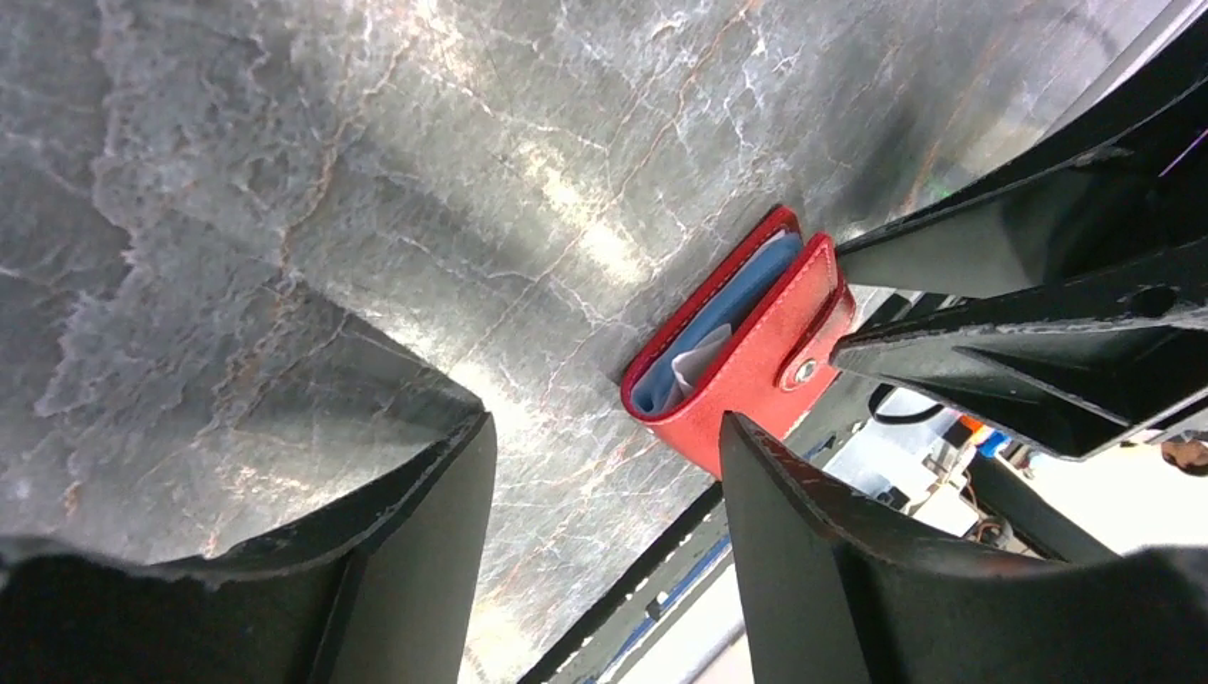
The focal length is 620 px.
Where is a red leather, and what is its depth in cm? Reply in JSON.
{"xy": [798, 321], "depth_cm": 19.3}
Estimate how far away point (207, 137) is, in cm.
7.7
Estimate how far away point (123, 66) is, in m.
0.07
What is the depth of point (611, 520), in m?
0.24
